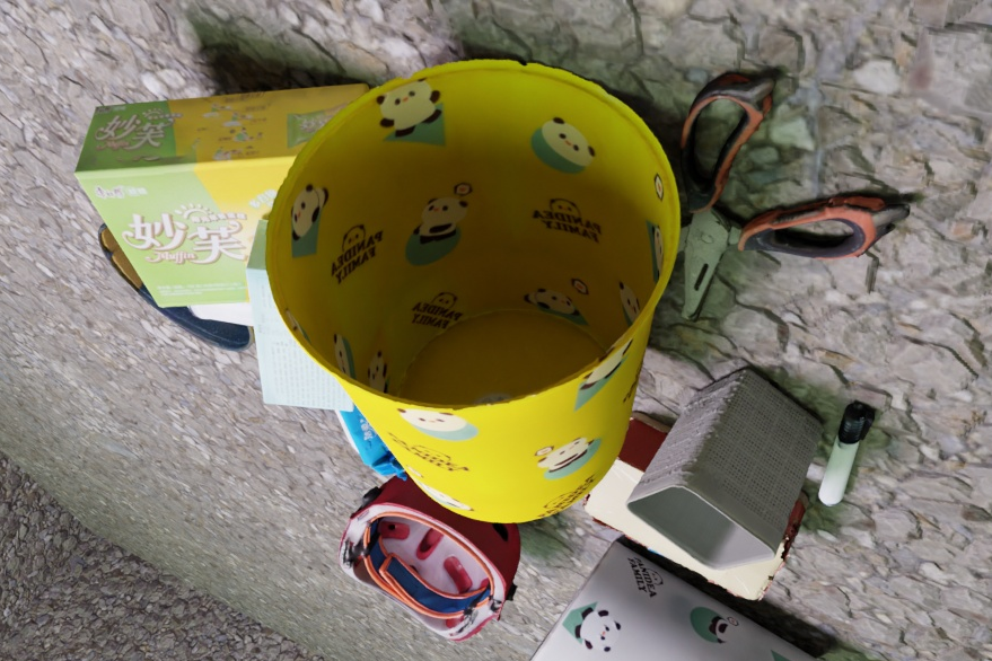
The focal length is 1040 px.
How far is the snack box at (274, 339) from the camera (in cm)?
78.6
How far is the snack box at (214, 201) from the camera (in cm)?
77.1
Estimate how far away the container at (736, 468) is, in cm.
75.5
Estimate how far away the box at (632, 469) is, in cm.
86.4
